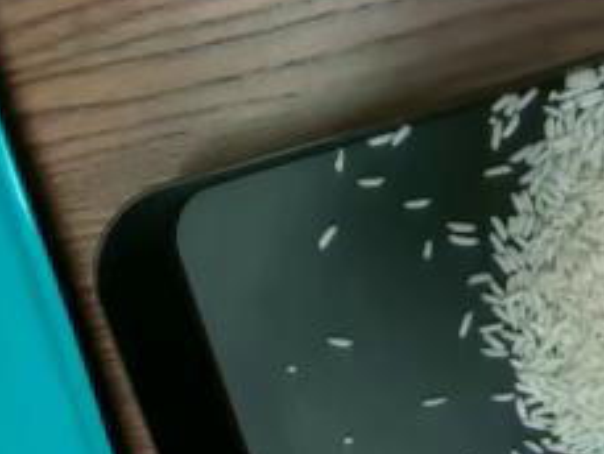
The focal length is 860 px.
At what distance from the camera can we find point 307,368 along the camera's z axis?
247 millimetres

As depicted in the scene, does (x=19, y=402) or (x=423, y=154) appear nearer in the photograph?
(x=423, y=154)

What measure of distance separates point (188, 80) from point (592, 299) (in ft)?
0.384

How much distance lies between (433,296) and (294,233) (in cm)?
4.0

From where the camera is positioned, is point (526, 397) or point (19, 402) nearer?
point (526, 397)

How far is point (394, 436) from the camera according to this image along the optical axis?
0.817 ft

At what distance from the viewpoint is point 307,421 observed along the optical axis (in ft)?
0.823

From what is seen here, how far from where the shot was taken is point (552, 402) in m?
0.240

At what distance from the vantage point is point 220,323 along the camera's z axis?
0.246 metres

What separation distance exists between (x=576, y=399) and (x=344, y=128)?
93mm

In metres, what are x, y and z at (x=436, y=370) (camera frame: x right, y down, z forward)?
(0.036, 0.040, 0.242)

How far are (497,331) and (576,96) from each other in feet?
0.202

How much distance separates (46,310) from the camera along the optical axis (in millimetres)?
253

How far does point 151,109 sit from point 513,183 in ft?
0.313

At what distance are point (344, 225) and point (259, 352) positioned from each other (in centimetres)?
4.4

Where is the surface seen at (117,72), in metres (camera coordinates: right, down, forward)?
(-0.051, -0.042, 0.234)

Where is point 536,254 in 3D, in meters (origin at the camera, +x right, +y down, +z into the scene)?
(0.058, 0.008, 0.231)

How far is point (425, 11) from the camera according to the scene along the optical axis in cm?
22.3

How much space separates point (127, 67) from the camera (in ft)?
0.767

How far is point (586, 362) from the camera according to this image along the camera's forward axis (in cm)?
23.4
